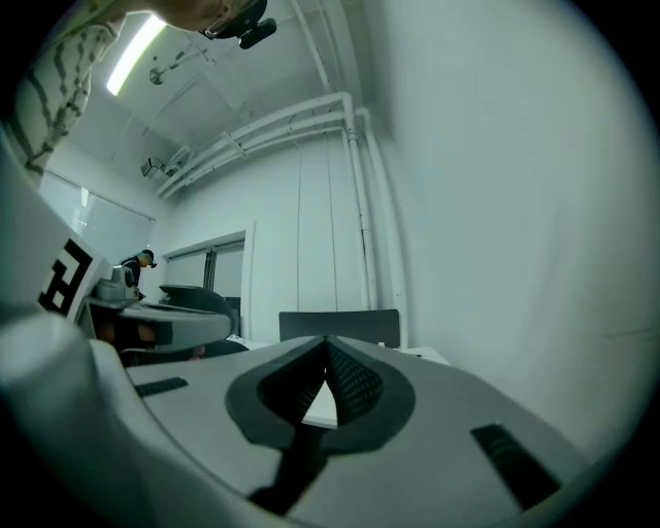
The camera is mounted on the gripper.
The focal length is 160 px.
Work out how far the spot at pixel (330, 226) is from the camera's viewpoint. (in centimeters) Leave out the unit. 121.3
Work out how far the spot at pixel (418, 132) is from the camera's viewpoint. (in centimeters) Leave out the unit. 76.2
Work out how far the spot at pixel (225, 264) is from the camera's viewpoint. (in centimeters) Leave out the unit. 163.0
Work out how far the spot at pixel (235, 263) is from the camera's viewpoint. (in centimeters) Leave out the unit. 158.5
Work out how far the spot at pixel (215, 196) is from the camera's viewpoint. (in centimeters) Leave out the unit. 174.3
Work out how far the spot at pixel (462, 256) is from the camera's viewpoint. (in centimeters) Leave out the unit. 58.5
